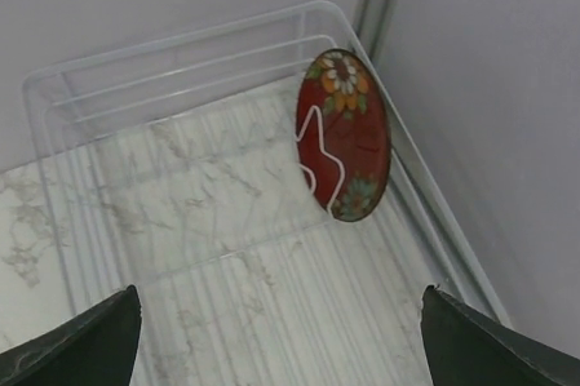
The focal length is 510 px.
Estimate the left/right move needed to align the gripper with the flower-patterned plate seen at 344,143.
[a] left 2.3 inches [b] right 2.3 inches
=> [b] right 2.3 inches
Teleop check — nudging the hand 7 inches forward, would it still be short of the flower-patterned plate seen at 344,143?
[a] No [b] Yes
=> [b] Yes
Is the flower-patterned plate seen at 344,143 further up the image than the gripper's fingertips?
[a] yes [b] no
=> [a] yes
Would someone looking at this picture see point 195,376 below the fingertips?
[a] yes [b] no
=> [a] yes
